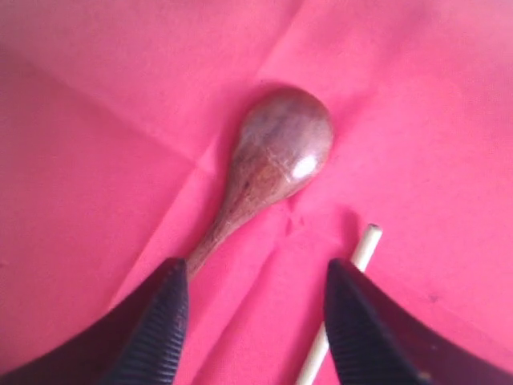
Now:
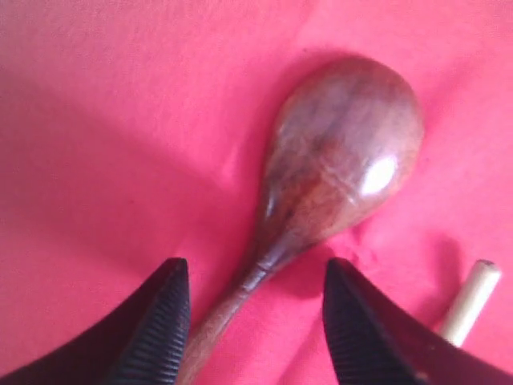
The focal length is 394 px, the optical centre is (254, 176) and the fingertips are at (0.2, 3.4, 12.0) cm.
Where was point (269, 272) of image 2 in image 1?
[232, 227]
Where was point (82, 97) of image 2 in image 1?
[109, 101]
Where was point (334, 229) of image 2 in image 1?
[275, 196]
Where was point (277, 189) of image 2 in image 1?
[239, 168]
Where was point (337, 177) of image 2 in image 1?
[278, 161]
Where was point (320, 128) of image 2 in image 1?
[268, 129]
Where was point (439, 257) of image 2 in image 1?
[344, 222]
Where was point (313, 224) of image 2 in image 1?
[261, 192]
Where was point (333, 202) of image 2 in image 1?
[274, 178]
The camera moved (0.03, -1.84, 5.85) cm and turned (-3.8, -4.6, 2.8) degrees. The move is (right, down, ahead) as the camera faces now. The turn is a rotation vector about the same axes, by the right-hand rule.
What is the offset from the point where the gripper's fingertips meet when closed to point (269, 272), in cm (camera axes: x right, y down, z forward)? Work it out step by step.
In image 1: (232, 227)
Lens distortion: small
Without the rotation = (232, 227) rotated by (3.8, 4.6, -2.8) degrees = (266, 201)
Disparity in y = 201 - 272 = -71 px
Pixels from centre = 201 - 176 = 25 px
Depth = (focal length * move down - pixels from centre * move ahead) / disparity = (394 * (-1.84) - 25 * 5.85) / (-71) = (-724.96 - 146.25) / (-71) = -871.21 / (-71) = 12.3 cm
Right of the camera = (x - centre x) * depth / focal length = (269 - 254) * 12.3 / 394 = 0.5 cm
Down from the camera = (y - centre y) * depth / focal length = (272 - 176) * 12.3 / 394 = 3.0 cm
From the fingertips = (right, down, depth) - fingertips = (0.5, 3.0, 12.3) - (0.2, 3.4, 12.0) = (0.3, -0.4, 0.3) cm
If I closed now, would that point be between the fingertips? yes
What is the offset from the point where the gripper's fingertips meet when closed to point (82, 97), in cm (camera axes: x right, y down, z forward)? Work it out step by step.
In image 1: (109, 101)
Lens distortion: small
Without the rotation = (109, 101) rotated by (3.8, 4.6, -2.8) degrees = (138, 82)
Disparity in x = 138 - 82 = 56 px
Pixels from centre = 138 - 254 = -116 px
Depth = (focal length * move right - pixels from centre * move ahead) / disparity = (394 * 0.03 - (-116) * 5.85) / 56 = (11.82 - (-678.6)) / 56 = 690.42 / 56 = 12.3 cm
Right of the camera = (x - centre x) * depth / focal length = (82 - 254) * 12.3 / 394 = -5.4 cm
Down from the camera = (y - centre y) * depth / focal length = (97 - 176) * 12.3 / 394 = -2.5 cm
From the fingertips = (right, down, depth) - fingertips = (-5.4, -2.5, 12.3) - (0.2, 3.4, 12.0) = (-5.6, -5.9, 0.3) cm
If I closed now, would that point be between the fingertips? no
